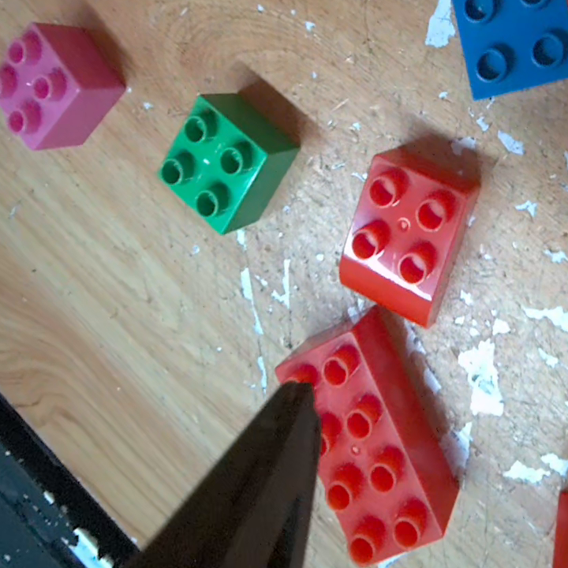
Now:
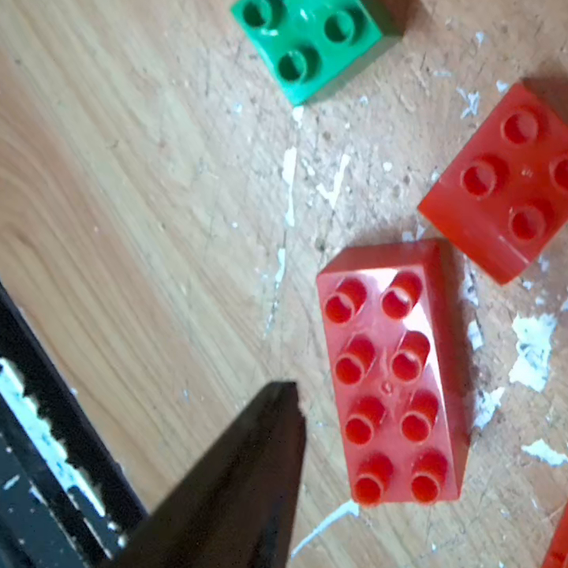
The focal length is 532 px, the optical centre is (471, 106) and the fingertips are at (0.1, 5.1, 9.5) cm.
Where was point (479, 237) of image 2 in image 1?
[389, 293]
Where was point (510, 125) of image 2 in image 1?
[376, 191]
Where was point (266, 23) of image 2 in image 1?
[181, 177]
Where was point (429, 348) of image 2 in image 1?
[379, 403]
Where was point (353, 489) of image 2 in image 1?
[351, 553]
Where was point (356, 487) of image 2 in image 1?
[352, 550]
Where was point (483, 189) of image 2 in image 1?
[374, 251]
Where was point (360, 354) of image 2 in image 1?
[327, 428]
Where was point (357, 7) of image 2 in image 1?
[244, 140]
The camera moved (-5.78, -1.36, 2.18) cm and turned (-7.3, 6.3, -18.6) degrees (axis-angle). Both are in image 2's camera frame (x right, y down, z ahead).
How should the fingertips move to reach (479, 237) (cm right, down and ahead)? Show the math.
Same point in image 1: (389, 293)
Lens distortion: small
Without the rotation = (389, 293) rotated by (7.3, -6.3, 18.6) degrees = (287, 180)
Shift in x = 287 - 479 = -192 px
Pixels from centre = 287 - 471 = -184 px
Depth = (focal length · move right - pixels from centre · move ahead) / shift = (532 · (-5.78) - (-184) · 2.18) / (-192) = (-3074.96 - (-401.12)) / (-192) = -2673.84 / (-192) = 13.9 cm
Right of the camera ≈ 0.2 cm
Down from the camera ≈ 3.2 cm
Offset = (right, down, depth) - fingertips = (0.2, 3.2, 13.9) - (0.1, 5.1, 9.5) = (0.1, -1.9, 4.4) cm
Between the fingers? no
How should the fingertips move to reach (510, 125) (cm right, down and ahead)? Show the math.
Same point in image 1: (376, 191)
Lens distortion: small
Without the rotation = (376, 191) rotated by (7.3, -6.3, 18.6) degrees = (304, 80)
Shift in x = 304 - 510 = -206 px
Pixels from centre = 304 - 471 = -167 px
Depth = (focal length · move right - pixels from centre · move ahead) / shift = (532 · (-5.78) - (-167) · 2.18) / (-206) = (-3074.96 - (-364.06)) / (-206) = -2710.9 / (-206) = 13.2 cm
Right of the camera = (x - centre x) · depth / focal length = (510 - 471) · 13.2 / 532 = 1.0 cm
Down from the camera = (y - centre y) · depth / focal length = (125 - 106) · 13.2 / 532 = 0.5 cm
Offset = (right, down, depth) - fingertips = (1.0, 0.5, 13.2) - (0.1, 5.1, 9.5) = (0.9, -4.6, 3.7) cm
Between the fingers? no
